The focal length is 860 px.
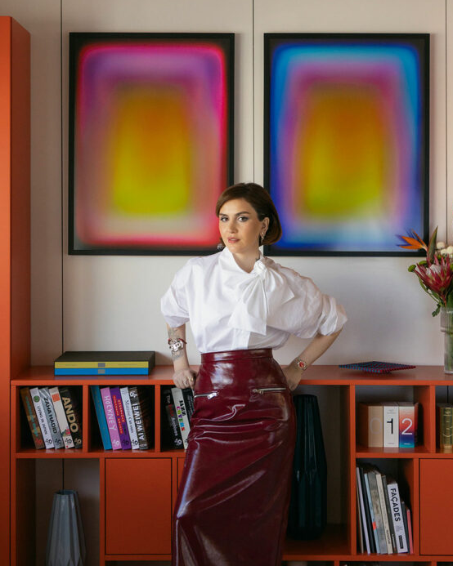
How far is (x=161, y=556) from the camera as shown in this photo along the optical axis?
3.51 m

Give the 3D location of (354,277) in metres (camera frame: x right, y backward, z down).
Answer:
(0.58, -3.87, -0.03)

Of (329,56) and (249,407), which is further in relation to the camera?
(329,56)

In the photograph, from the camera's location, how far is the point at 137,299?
3.93 metres

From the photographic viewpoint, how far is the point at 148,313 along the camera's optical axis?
12.9 ft

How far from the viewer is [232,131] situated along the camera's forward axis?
3.83 m

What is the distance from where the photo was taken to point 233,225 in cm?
323

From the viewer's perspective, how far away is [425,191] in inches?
150

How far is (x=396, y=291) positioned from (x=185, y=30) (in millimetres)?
1506

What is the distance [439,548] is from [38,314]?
6.63 ft

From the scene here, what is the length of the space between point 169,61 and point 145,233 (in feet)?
2.53

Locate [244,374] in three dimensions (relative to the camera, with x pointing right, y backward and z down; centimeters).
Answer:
(7, -319, 34)

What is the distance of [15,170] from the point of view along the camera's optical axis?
364 cm

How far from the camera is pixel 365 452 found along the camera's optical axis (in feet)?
11.5

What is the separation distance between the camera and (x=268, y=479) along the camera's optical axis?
10.4ft

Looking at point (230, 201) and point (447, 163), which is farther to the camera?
point (447, 163)

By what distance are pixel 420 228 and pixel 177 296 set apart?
1188 millimetres

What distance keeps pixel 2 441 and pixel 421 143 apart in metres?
2.21

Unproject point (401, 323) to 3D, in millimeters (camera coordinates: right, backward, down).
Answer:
(796, -3879, 182)

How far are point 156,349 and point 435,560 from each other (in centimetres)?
151
